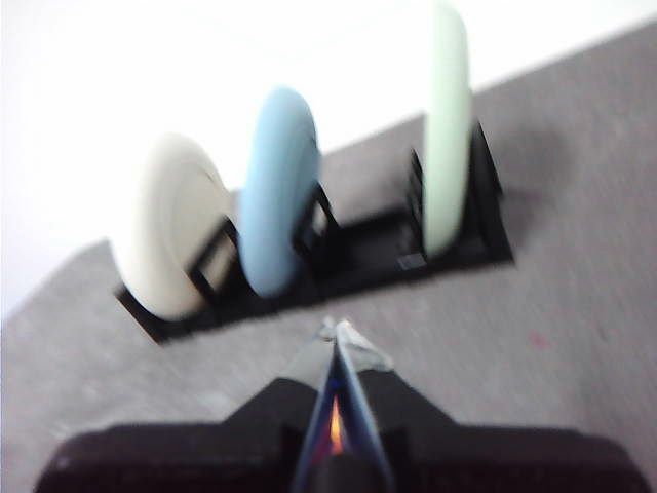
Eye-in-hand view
(1) Along the gripper's forward direction, how far do the fingertips have left to the rack at pixel (339, 261) (inches)? Roughly is fine.
Solution: approximately 13 in
